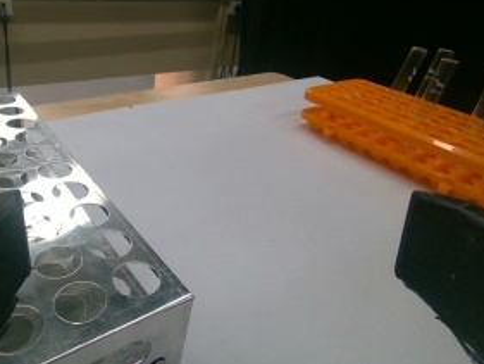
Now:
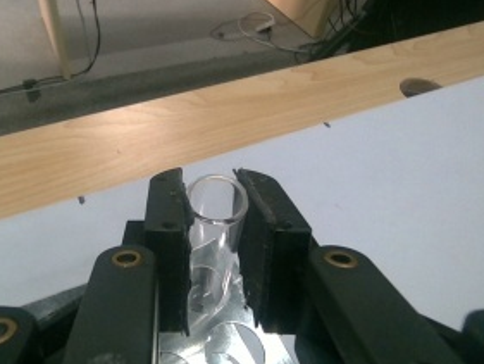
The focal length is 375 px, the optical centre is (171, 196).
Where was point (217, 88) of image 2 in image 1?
[71, 101]
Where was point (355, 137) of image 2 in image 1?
[147, 111]
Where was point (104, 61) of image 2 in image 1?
hidden
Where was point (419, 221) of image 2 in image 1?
[171, 139]
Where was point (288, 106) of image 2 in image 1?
[116, 108]
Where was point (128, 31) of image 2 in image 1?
hidden
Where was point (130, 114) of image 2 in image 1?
hidden
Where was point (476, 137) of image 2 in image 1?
[220, 111]
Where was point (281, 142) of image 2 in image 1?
[100, 114]
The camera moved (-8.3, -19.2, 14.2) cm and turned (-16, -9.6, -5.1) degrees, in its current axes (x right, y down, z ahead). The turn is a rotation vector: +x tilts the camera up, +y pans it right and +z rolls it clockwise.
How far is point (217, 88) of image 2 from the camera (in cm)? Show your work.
Match in image 1: (71, 101)
Lens distortion: small
With the camera's turn undone = (71, 101) rotated by (16, 9.6, 5.1) degrees = (143, -24)
Parallax in y = -24 - 88 = -112 px
Pixels from centre = -24 - 196 = -220 px
Depth = (focal length * move down - pixels from centre * move ahead) / parallax = (375 * (-19.2) - (-220) * 14.2) / (-112) = (-7200 - (-3124)) / (-112) = -4076 / (-112) = 36.4 cm
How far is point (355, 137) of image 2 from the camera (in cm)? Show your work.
Match in image 1: (147, 111)
Lens distortion: small
With the camera's turn undone = (147, 111) rotated by (16, 9.6, 5.1) degrees = (225, -10)
Parallax in y = -10 - 137 = -147 px
Pixels from centre = -10 - 196 = -206 px
Depth = (focal length * move down - pixels from centre * move ahead) / parallax = (375 * (-19.2) - (-206) * 14.2) / (-147) = (-7200 - (-2925.2)) / (-147) = -4274.8 / (-147) = 29.1 cm
